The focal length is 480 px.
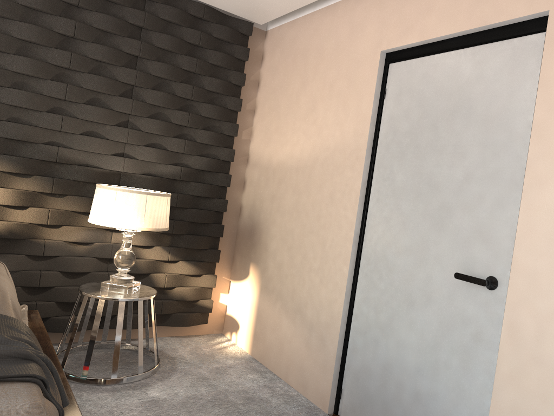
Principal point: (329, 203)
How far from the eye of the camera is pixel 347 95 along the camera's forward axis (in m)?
2.91

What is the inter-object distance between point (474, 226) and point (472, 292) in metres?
0.29

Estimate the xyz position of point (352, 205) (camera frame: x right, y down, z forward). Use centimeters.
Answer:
(13, 1, 275)

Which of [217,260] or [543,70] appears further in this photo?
[217,260]

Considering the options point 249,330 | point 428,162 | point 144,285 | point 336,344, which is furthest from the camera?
point 249,330

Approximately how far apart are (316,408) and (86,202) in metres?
1.97

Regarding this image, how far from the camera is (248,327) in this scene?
357 cm

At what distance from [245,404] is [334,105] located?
185 centimetres

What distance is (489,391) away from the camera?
1.98 meters

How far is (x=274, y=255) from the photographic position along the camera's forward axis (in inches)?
133

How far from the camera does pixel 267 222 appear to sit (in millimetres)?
3519

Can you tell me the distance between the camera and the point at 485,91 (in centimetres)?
217

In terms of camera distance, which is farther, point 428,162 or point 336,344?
point 336,344

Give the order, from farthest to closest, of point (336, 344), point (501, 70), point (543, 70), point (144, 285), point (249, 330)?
point (249, 330) → point (144, 285) → point (336, 344) → point (501, 70) → point (543, 70)

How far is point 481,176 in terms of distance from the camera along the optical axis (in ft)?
7.01

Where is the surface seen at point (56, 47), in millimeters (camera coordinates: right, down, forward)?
(-1696, -969, 2961)

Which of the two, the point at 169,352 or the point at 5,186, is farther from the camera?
the point at 169,352

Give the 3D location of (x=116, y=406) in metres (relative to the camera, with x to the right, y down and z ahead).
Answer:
(-1.10, 1.05, 2.45)

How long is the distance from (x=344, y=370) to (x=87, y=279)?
1.83 m

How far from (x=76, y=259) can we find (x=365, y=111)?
210 centimetres

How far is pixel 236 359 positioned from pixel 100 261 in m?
1.15

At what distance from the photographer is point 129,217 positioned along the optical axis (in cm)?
273

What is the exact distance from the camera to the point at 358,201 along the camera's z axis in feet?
8.91
